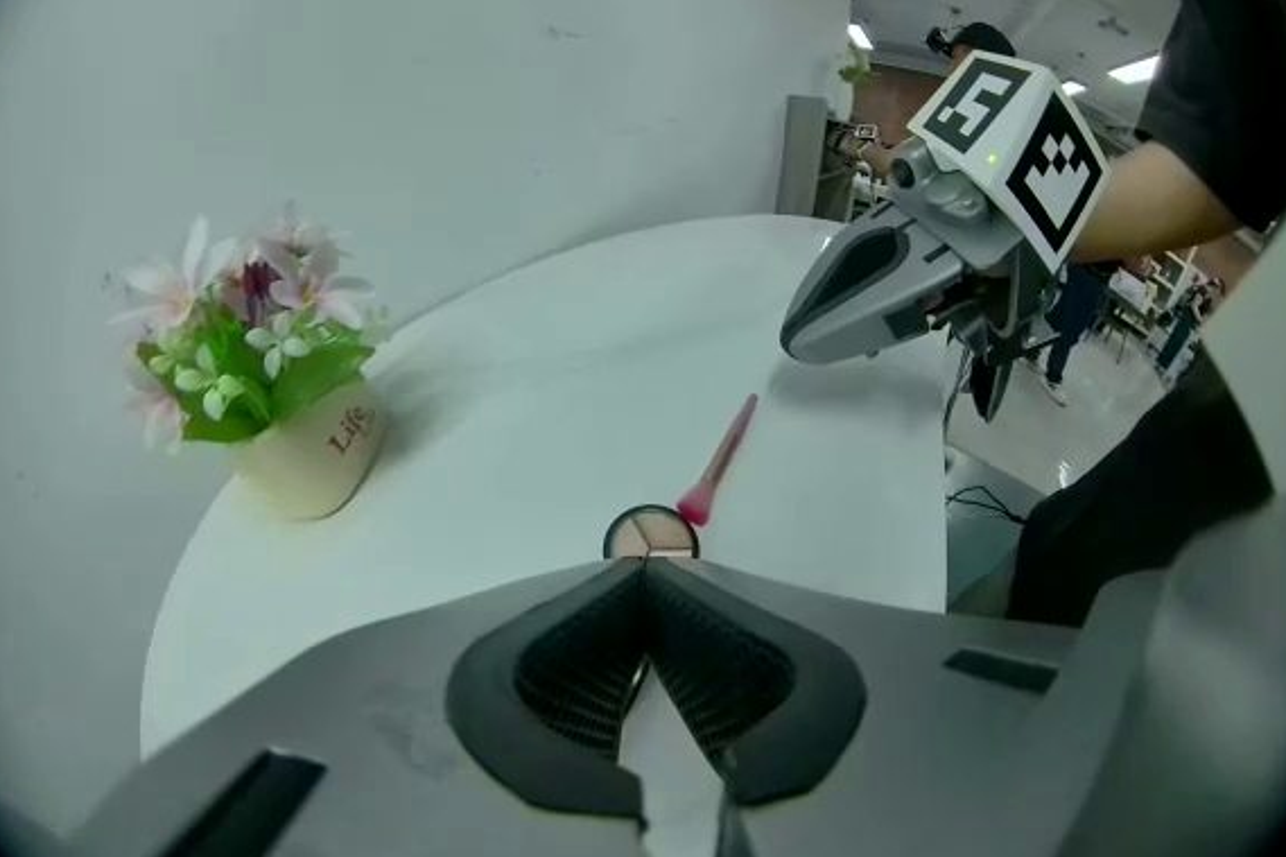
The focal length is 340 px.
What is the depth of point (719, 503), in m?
0.198
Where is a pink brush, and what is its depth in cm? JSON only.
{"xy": [697, 503], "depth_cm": 19.3}
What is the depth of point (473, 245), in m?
0.403
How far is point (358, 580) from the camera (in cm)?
16.0
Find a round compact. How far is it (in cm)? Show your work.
Pixel: (645, 532)
Edge pixels: (609, 531), (692, 531)
Span in pixels = 692 - 609 = 83 px
Real span ≈ 4.3 cm
Distance from the camera = focal length × real span / span in pixels = 340 × 4.3 / 83 = 17.6 cm
